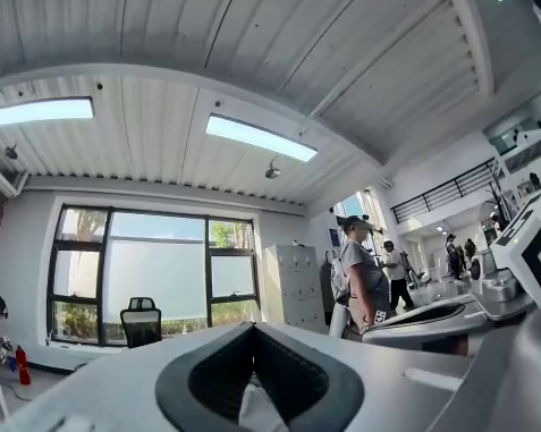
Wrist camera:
Query: Which one's nearer, the spot at 370,281 or the spot at 234,252?
Result: the spot at 370,281
Query: Figure out whether the spot at 175,187 or the spot at 303,228 is nearer the camera.
Result: the spot at 175,187
Query: Measure how far the spot at 370,281 and the spot at 175,187 are from each other. Report lengths in metres. A rough figure will do.
Result: 2.8 meters
Query: How do the spot at 362,171 and the spot at 179,123 compare, which is closer to the camera?
Result: the spot at 179,123
Query: What is the distance between the camera and the spot at 233,155? Report lengths in metres. A rough figure will do.
Result: 2.2 meters
